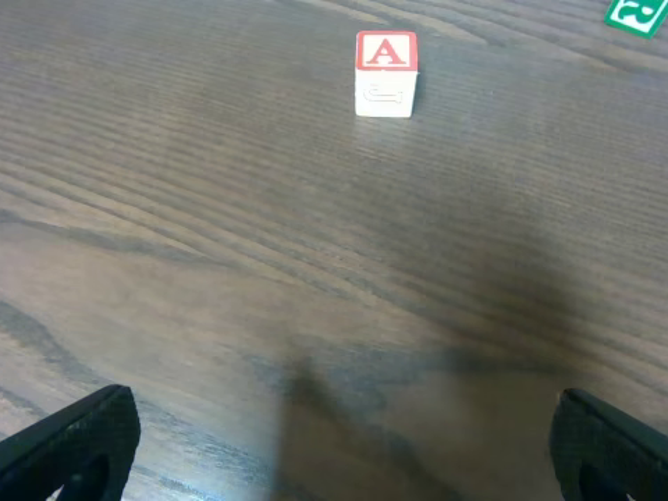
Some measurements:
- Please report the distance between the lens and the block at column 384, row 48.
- The depth is 22.2 centimeters.
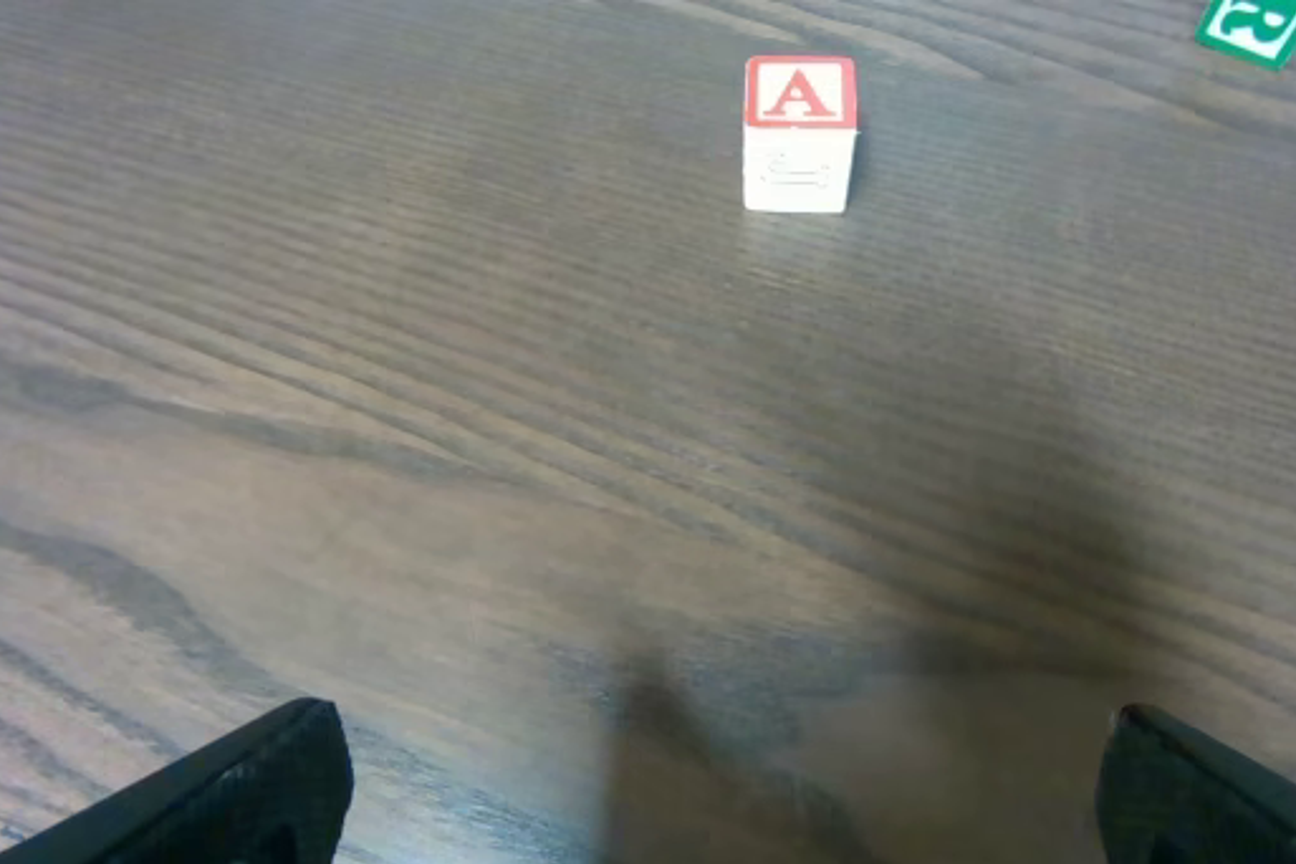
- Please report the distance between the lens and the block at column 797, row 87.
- The depth is 22.2 centimeters.
